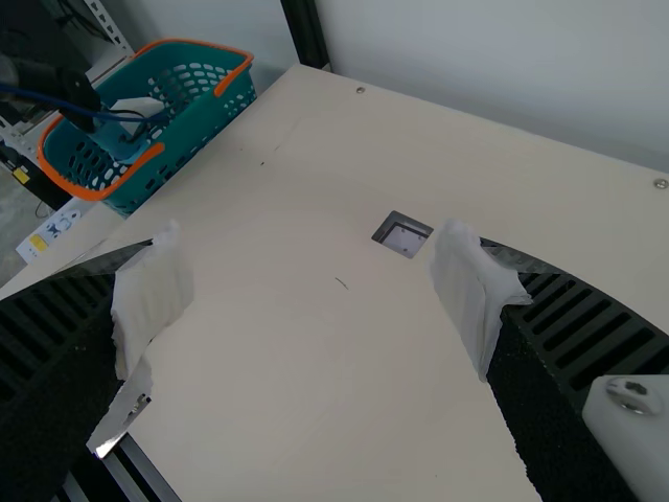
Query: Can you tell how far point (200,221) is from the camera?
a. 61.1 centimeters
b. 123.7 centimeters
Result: a. 61.1 centimeters
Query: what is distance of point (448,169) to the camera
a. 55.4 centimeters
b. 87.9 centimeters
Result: a. 55.4 centimeters
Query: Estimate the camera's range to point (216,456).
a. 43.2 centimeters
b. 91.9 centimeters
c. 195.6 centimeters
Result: a. 43.2 centimeters
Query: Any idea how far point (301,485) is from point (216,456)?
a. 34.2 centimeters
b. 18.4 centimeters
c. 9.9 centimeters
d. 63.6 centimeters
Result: c. 9.9 centimeters
